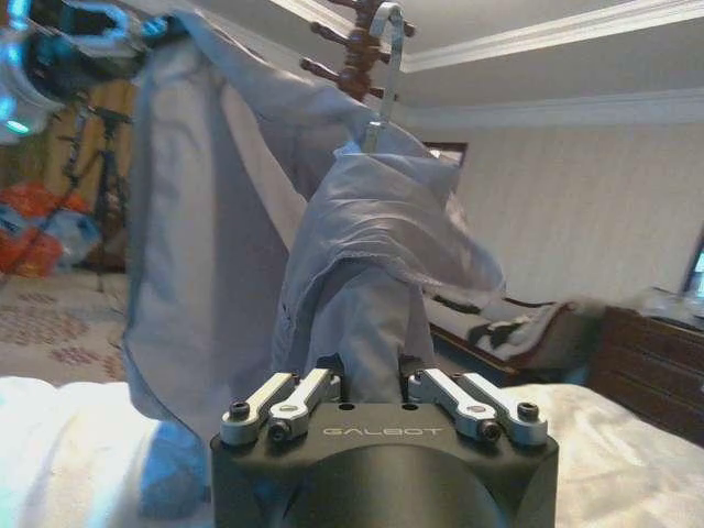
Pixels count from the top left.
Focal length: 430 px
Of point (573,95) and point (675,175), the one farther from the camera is point (573,95).
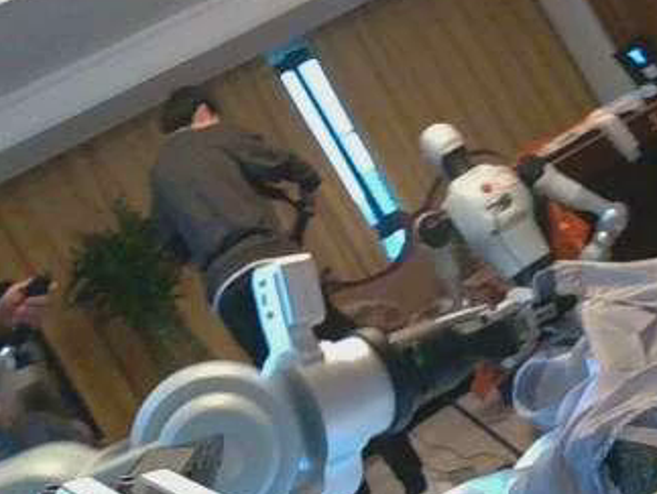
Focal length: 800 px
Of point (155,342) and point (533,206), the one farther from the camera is point (155,342).
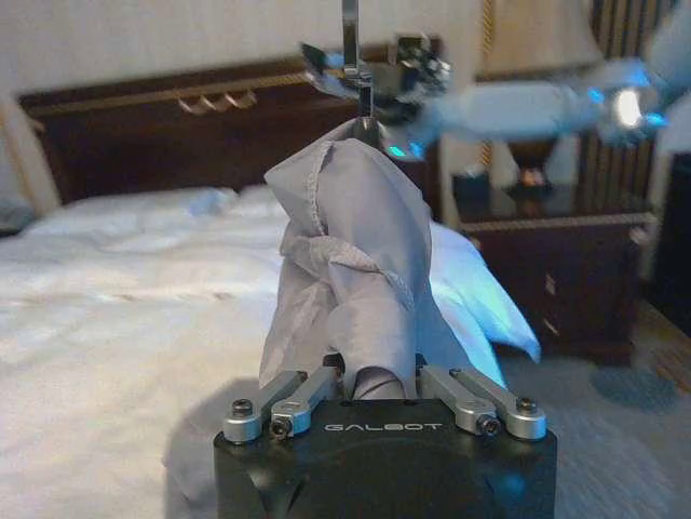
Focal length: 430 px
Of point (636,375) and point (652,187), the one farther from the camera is point (652,187).
